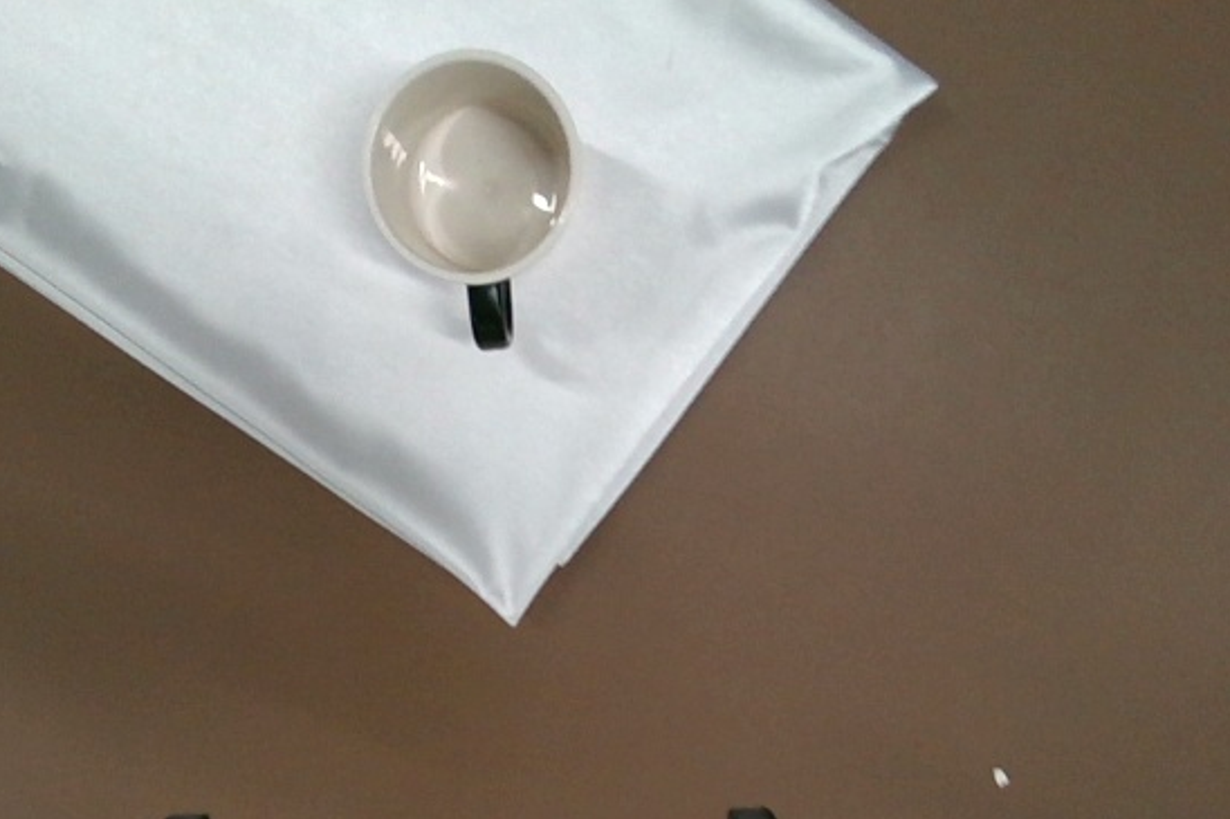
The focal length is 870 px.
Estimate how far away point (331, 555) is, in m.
0.51
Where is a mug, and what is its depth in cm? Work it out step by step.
Position in the image: (472, 146)
Opposite edges: (368, 145), (560, 232)
Apparent size = √((560 - 368)² + (232 - 145)²) = 211 px
Physical size ≈ 10.2 cm
Depth = focal length · physical size / apparent size = 870 · 10.2 / 211 = 42.1 cm
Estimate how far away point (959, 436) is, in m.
0.47
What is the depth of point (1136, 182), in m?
0.43
